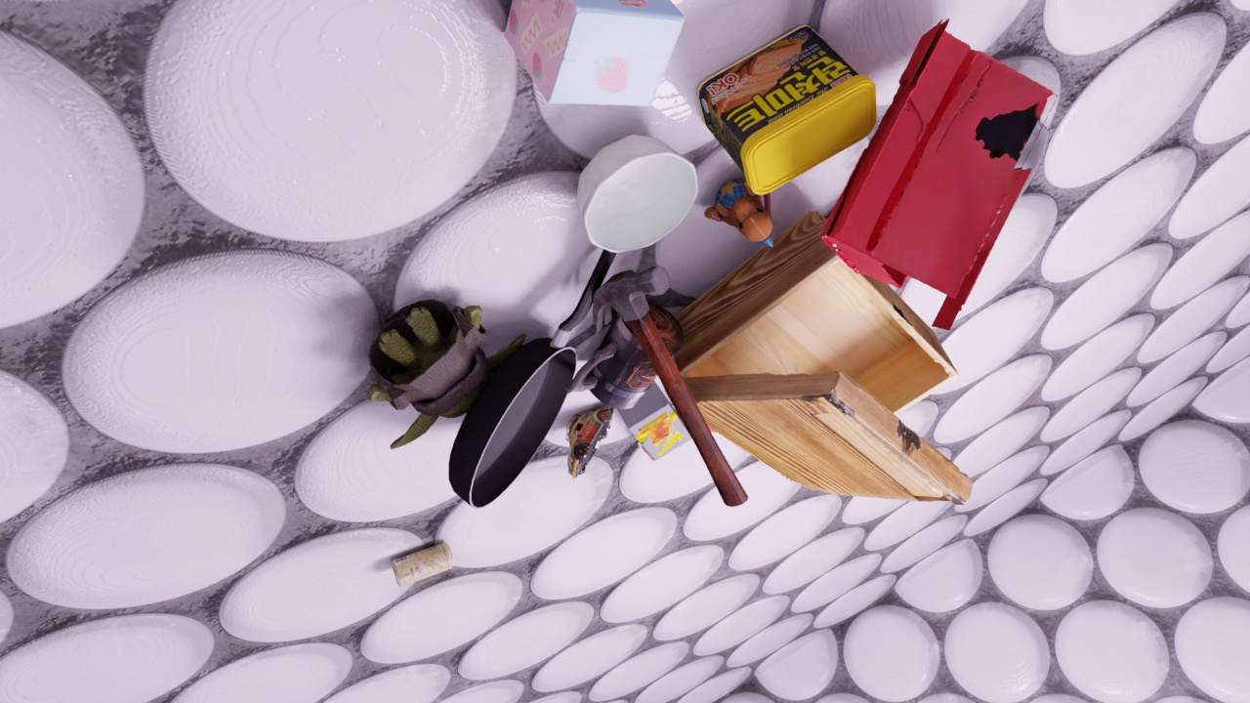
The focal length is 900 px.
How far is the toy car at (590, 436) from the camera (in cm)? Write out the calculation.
Edge pixels: (609, 406), (569, 473)
Real size ≈ 10.1 cm
Size in pixels = √((609 - 569)² + (473 - 406)²) = 78 px
Distance from the camera = focal length × real size / size in pixels = 900 × 10.1 / 78 = 116.5 cm
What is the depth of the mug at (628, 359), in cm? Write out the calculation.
Edge pixels: (663, 306), (600, 401)
Real size ≈ 13.2 cm
Size in pixels = √((663 - 600)² + (401 - 306)²) = 114 px
Distance from the camera = focal length × real size / size in pixels = 900 × 13.2 / 114 = 104.2 cm
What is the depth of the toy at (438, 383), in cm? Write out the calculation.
Edge pixels: (486, 330), (390, 446)
Real size ≈ 15.1 cm
Size in pixels = √((486 - 390)² + (446 - 330)²) = 151 px
Distance from the camera = focal length × real size / size in pixels = 900 × 15.1 / 151 = 90.0 cm
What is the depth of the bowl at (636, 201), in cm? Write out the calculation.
Edge pixels: (577, 193), (697, 193)
Real size ≈ 11.3 cm
Size in pixels = 697 - 577 = 120 px
Distance from the camera = focal length × real size / size in pixels = 900 × 11.3 / 120 = 84.8 cm
